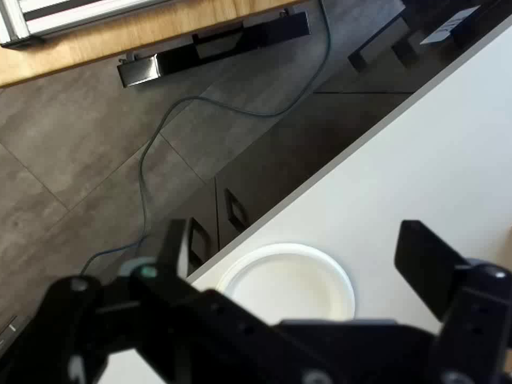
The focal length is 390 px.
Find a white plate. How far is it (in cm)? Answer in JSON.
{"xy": [285, 281], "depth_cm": 61.7}
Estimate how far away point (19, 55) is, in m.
0.564
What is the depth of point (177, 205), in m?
1.516
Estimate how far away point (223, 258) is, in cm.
61.1
